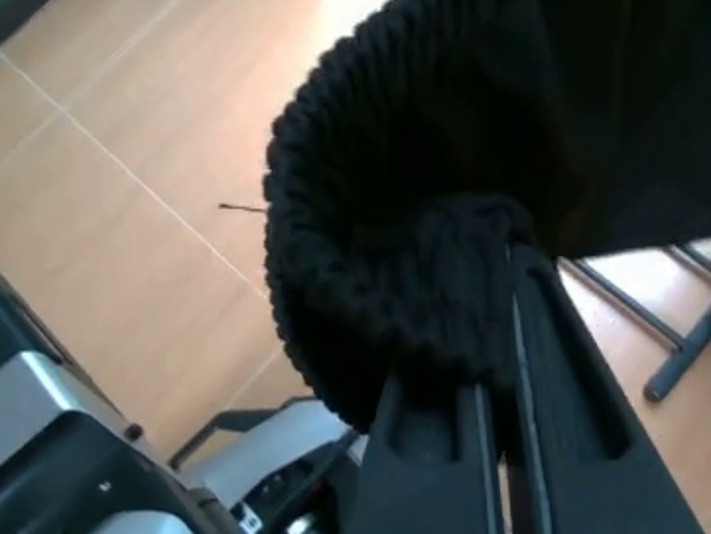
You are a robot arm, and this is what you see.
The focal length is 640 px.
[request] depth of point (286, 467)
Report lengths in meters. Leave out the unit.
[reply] 0.930
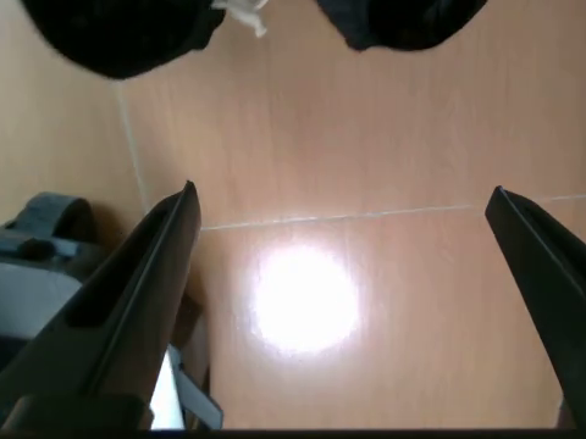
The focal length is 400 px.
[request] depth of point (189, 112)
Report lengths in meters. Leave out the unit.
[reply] 0.567
